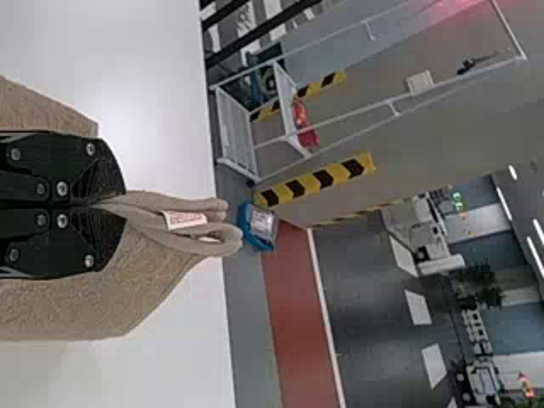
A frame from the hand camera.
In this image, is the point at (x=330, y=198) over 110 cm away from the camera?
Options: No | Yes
Yes

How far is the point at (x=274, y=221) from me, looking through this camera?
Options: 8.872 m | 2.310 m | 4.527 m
2.310 m

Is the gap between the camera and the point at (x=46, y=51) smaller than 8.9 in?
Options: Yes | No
No

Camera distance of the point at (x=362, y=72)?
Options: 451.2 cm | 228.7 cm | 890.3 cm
228.7 cm

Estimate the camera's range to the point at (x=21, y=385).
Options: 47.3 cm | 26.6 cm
26.6 cm

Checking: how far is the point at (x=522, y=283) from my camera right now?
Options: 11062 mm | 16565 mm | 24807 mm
11062 mm

